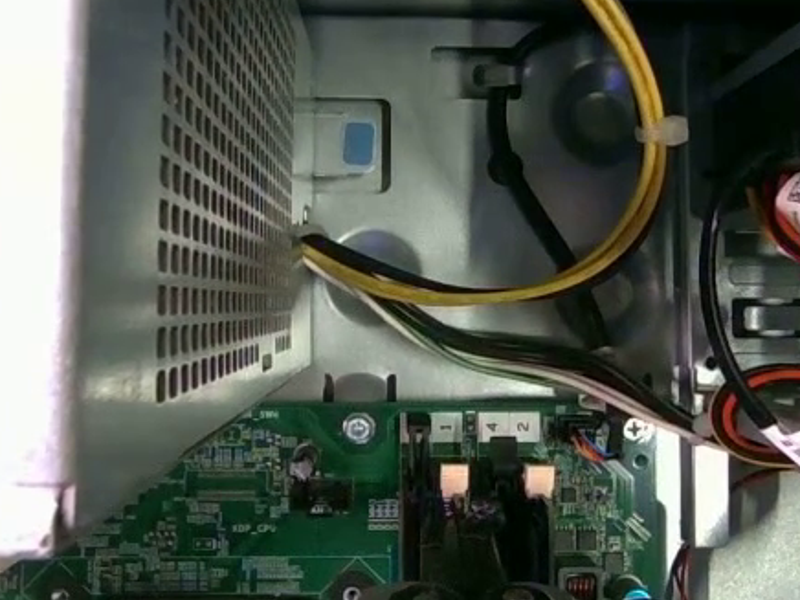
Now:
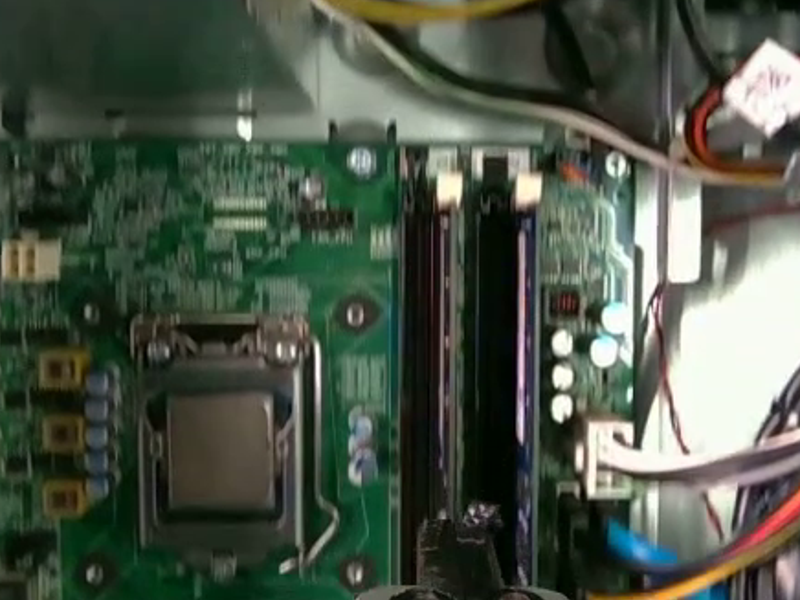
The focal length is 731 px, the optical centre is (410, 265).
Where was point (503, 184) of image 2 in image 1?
[512, 467]
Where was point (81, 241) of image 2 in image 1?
hidden
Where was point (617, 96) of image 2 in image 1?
[633, 344]
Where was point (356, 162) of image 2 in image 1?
[353, 428]
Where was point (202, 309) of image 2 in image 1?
[183, 590]
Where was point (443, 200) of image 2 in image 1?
[448, 492]
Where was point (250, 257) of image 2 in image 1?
[237, 531]
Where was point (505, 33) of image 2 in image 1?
[512, 278]
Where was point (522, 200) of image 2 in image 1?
[533, 491]
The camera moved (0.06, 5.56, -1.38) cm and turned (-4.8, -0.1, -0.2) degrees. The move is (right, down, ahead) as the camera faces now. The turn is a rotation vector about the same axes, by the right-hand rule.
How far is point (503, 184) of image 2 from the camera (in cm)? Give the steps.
Match in image 1: (512, 467)
Lens distortion: small
Corrected for the turn = (512, 467) rotated by (4.8, 0.1, 0.2) degrees = (511, 403)
Shift in y = 403 - 184 = 219 px
Pixels from centre = 403 - 265 = 138 px
Depth = (focal length * move down - pixels from centre * move ahead) / shift = (731 * 5.56 - 138 * (-1.38)) / 219 = (4064.36 - (-190.44)) / 219 = 4254.8 / 219 = 19.4 cm
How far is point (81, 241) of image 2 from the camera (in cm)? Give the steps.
Match in image 1: hidden, so can't triangulate
Estimated depth ~ 20.6 cm
